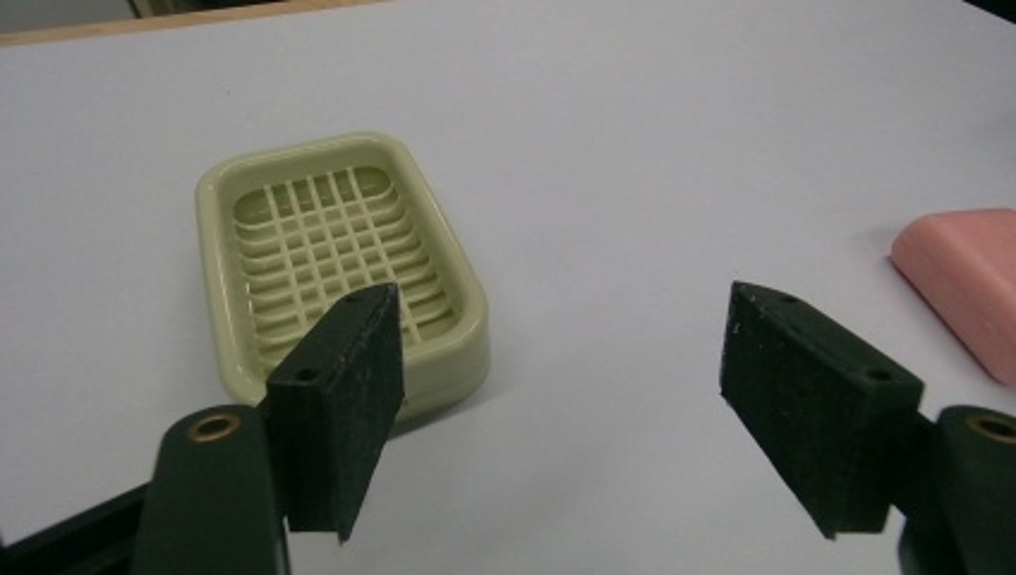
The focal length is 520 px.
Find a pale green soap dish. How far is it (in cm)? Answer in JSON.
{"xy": [341, 262], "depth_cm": 20.0}
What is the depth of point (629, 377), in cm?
19.4
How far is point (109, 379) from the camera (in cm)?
18.1
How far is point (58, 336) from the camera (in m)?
0.191
